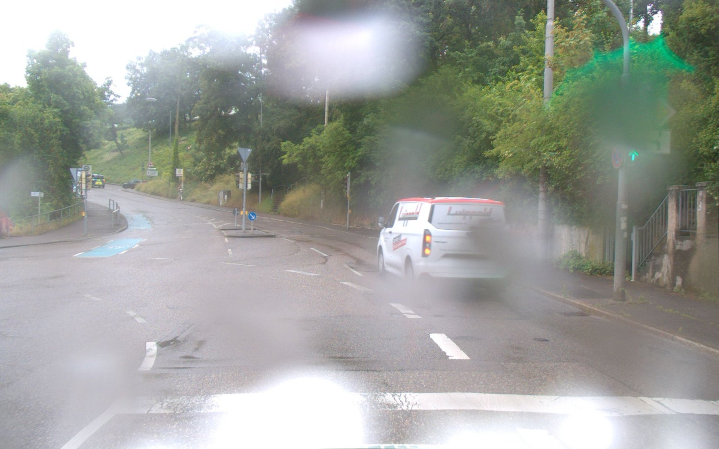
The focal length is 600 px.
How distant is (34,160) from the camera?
34.3 m

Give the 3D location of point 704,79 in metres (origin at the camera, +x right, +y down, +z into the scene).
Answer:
(6.76, -2.70, 12.07)

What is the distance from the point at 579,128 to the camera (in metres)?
14.7

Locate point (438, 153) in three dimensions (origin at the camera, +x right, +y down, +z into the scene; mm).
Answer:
(2985, -2614, 24785)

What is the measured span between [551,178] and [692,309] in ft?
27.6

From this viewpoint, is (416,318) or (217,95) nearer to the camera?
(416,318)

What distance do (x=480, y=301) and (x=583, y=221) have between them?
6549 millimetres

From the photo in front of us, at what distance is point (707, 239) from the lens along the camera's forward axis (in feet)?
37.6

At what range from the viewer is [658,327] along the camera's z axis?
8641 mm

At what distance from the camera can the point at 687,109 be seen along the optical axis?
37.9ft

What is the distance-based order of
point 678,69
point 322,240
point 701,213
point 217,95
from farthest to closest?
point 217,95
point 322,240
point 678,69
point 701,213

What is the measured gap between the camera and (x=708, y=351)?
24.6 feet

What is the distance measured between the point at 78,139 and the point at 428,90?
23.4 metres

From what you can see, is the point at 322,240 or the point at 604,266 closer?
the point at 604,266

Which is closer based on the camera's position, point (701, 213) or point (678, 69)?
point (701, 213)

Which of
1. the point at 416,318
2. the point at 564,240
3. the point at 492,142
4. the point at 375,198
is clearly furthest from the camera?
the point at 375,198

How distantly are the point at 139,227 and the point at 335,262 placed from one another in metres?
22.5

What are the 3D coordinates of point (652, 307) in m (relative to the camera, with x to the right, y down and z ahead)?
(4.79, 1.38, 10.09)

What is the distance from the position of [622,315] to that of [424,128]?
1901 cm

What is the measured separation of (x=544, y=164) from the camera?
1729 cm

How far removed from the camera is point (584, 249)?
16255 millimetres

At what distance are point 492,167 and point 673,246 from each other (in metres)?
10.3

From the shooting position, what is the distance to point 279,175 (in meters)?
56.7
